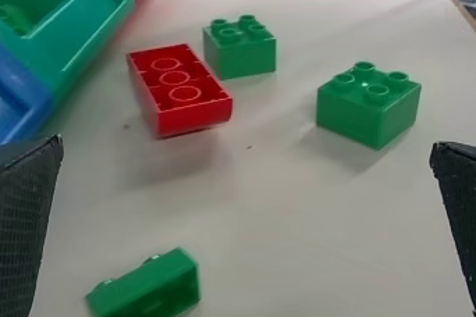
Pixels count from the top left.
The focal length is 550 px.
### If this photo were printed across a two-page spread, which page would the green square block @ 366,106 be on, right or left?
right

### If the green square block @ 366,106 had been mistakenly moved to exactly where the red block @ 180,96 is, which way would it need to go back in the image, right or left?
right

